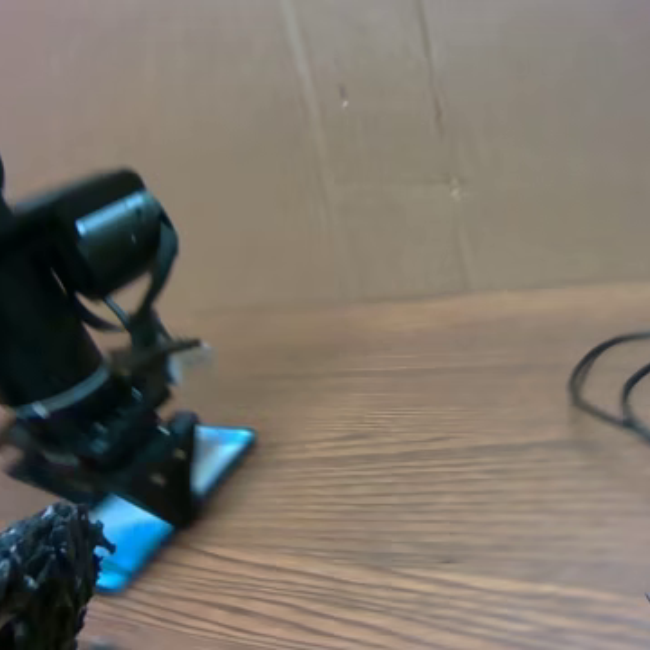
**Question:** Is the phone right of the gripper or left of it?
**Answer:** Left.

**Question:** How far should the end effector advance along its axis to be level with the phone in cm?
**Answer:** 21.4 centimeters.

